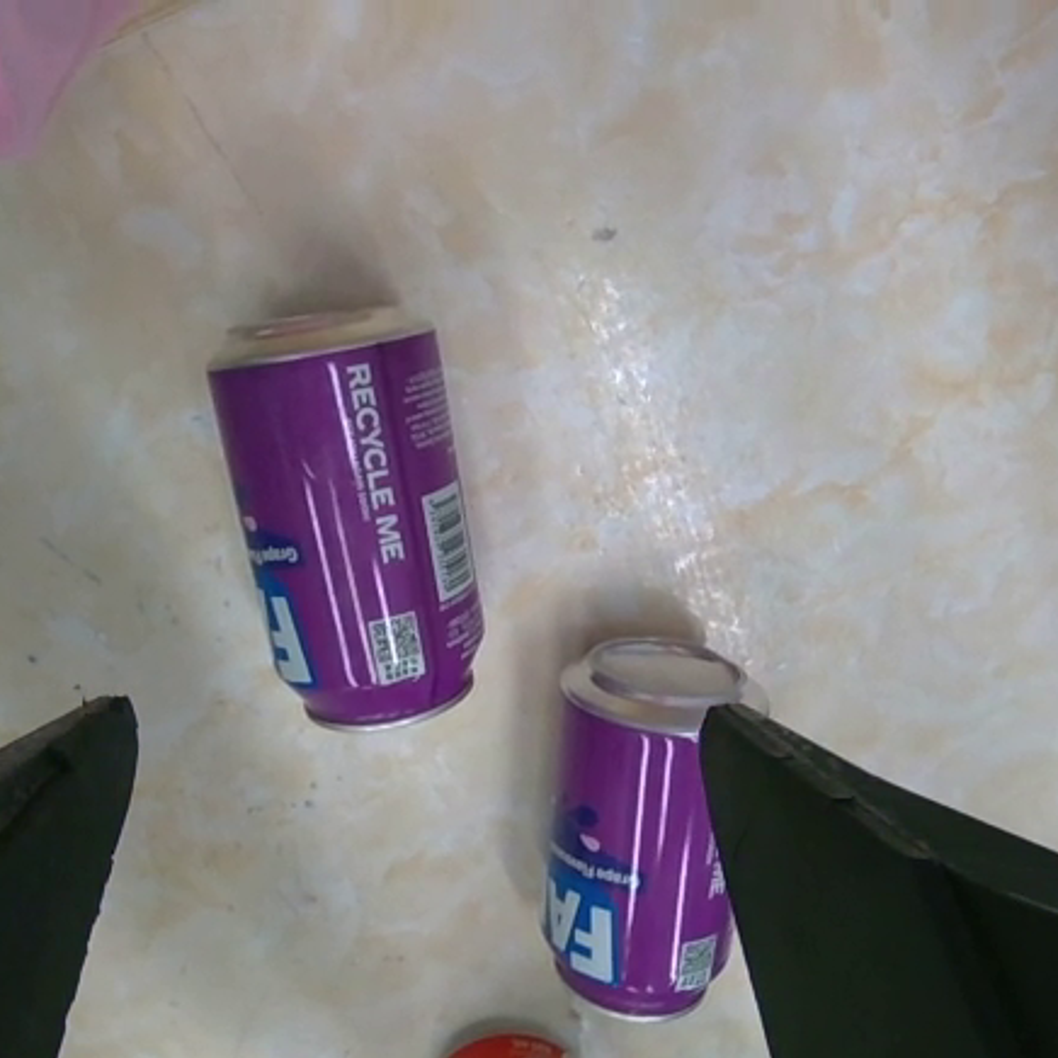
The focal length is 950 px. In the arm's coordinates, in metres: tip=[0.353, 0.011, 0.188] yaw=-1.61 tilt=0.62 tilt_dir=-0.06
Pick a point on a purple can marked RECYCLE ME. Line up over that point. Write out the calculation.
Purple can marked RECYCLE ME: pixel (348, 522)
Spot straight below the gripper: (419, 562)
Gap right in the image ≈ -0.018 m
Gap up in the image ≈ 0.011 m
Image right, in the arm's axes = (cos(yaw), sin(yaw)) = (cos(-1.61), sin(-1.61)) = (-0.039, -0.999)
Image up, in the arm's axes = (-sin(yaw), cos(yaw)) = (0.999, -0.039)
Move = gap right · image right + gap up · image up = -0.018 · (-0.039, -0.999) + 0.011 · (0.999, -0.039) = (0.012, 0.018) m
Target = tip + move = (0.353, 0.011) + (0.012, 0.018) = (0.365, 0.029) m
Distance to move = √(0.012² + 0.018²) = 0.022 m
Already lined up (within 0.02 m)? 0.022 ≥ 0.02, so no
